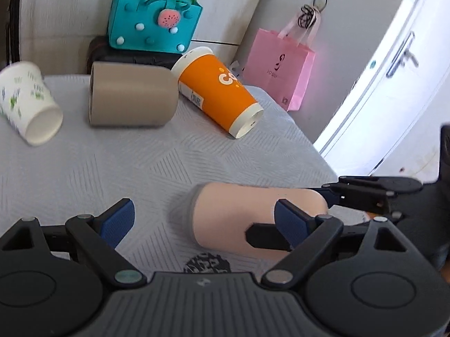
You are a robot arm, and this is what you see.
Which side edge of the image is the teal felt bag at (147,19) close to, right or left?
left
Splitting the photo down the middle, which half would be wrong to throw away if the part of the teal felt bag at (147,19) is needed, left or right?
left
